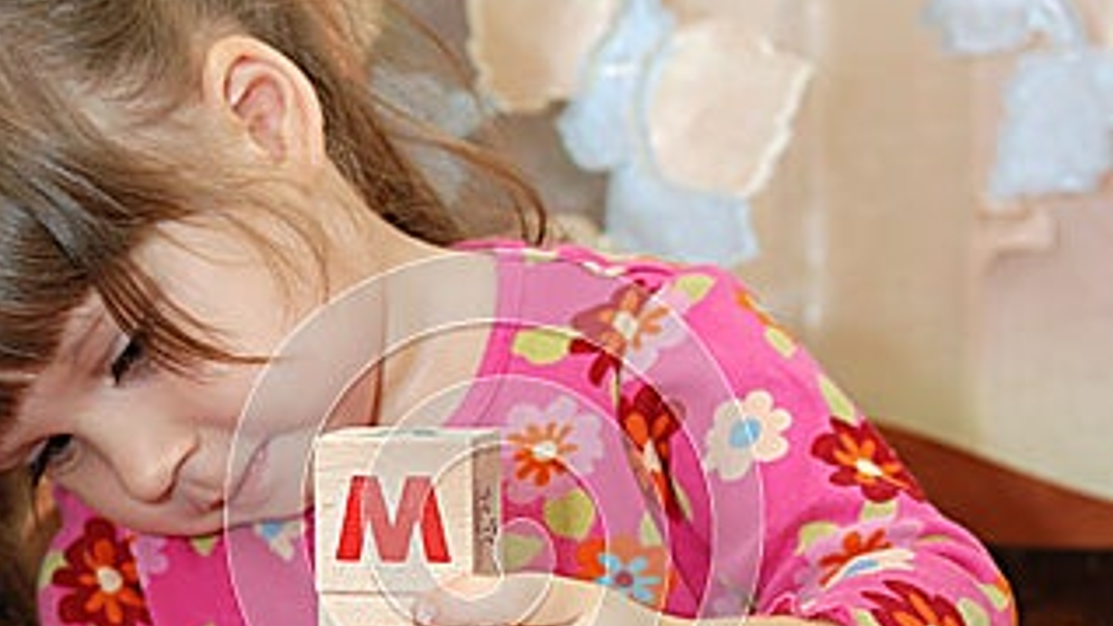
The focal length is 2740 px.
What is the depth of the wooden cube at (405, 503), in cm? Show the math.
Opposite edges: (313, 510), (500, 510)
Actual size ≈ 5.1 cm
Size in the image = 500 - 313 = 187 px
Depth = focal length × actual size / size in the image = 2740 × 5.1 / 187 = 74.7 cm
